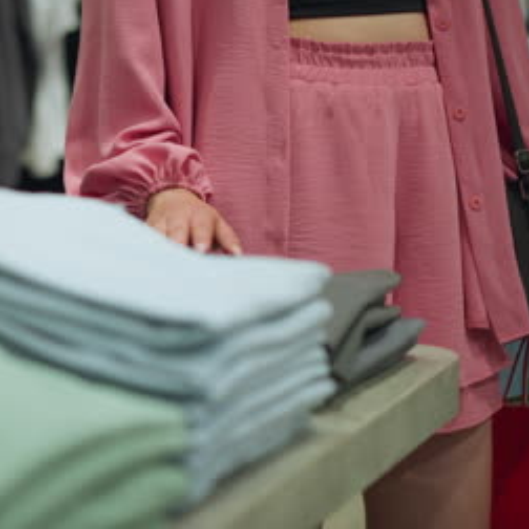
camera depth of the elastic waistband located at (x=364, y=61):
69 inches
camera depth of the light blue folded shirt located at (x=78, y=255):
41 inches
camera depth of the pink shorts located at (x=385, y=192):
69 inches
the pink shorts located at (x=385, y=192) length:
17 inches
